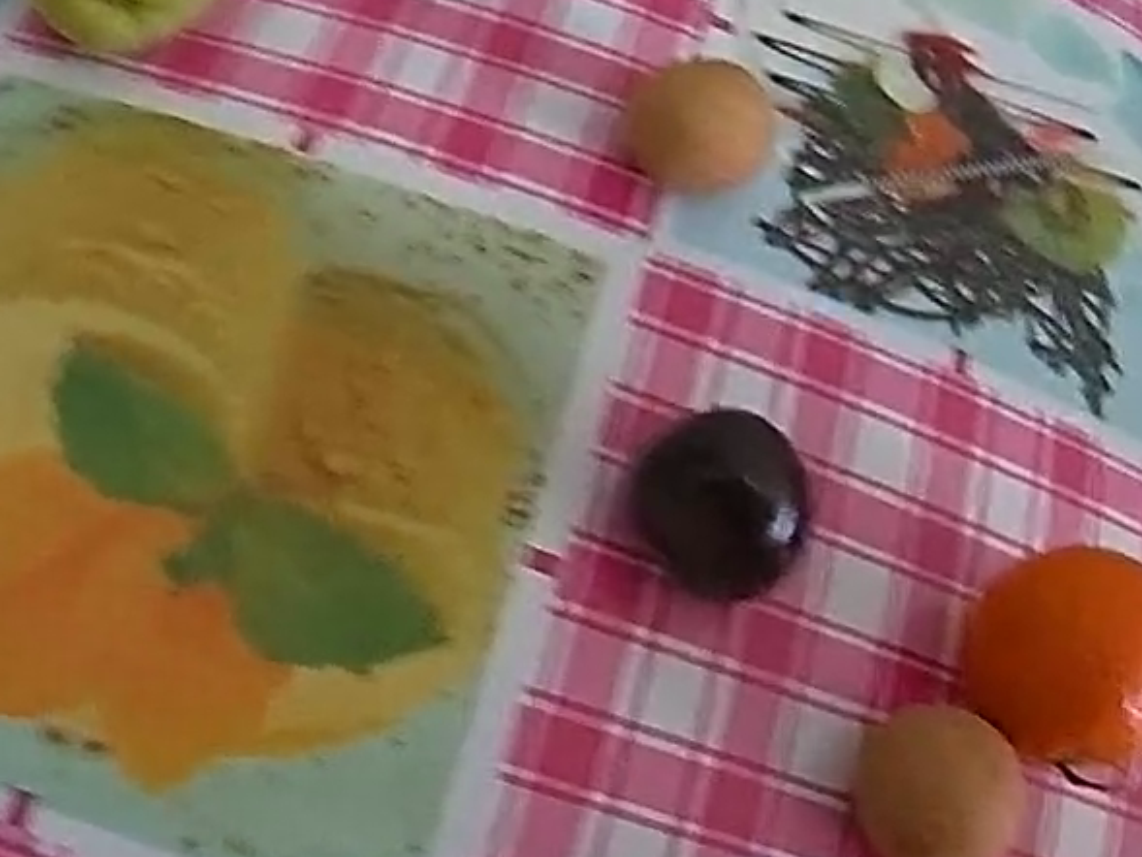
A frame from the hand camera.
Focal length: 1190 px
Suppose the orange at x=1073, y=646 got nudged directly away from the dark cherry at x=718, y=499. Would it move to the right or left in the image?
right
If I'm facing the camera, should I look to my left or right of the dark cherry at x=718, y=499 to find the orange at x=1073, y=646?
left
